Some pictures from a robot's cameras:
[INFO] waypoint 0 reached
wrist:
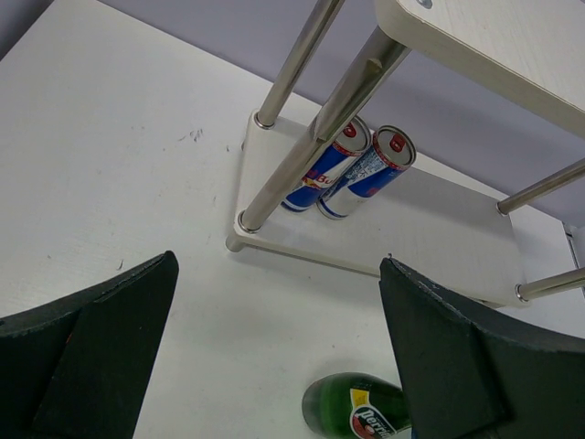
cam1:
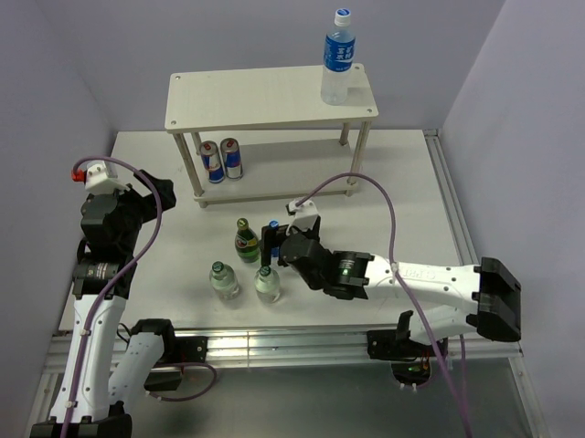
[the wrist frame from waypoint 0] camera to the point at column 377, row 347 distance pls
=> 49 centimeters.
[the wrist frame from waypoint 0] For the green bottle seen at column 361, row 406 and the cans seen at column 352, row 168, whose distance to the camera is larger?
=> The cans.
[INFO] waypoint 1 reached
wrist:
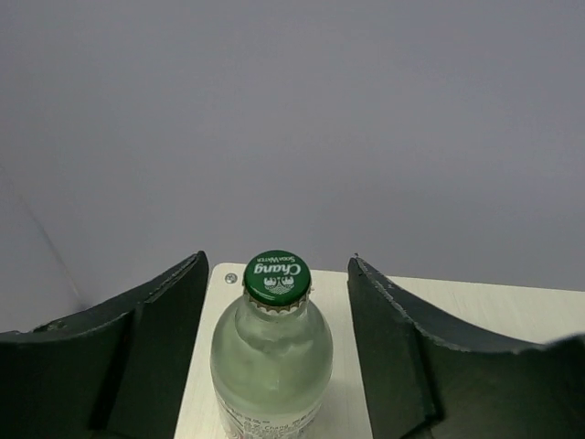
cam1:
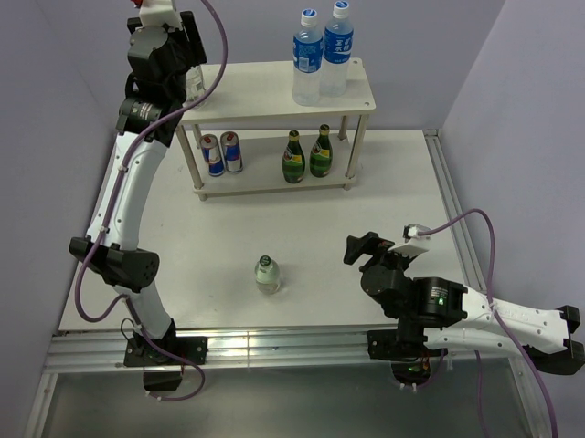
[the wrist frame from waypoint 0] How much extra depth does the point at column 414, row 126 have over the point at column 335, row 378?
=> 28 centimeters.
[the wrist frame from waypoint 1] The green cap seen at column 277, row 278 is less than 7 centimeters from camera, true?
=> No.
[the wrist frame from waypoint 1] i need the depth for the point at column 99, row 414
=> 7 centimeters.
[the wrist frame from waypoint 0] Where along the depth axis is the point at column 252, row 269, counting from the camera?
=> 46 centimeters.
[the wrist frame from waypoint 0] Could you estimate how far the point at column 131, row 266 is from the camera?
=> 40 centimeters.
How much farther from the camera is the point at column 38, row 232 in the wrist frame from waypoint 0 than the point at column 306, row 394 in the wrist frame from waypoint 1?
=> 20 centimeters.
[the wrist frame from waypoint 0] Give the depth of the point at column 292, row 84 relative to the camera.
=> 44 centimeters.
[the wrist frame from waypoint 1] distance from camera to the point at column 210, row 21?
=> 33 centimeters.
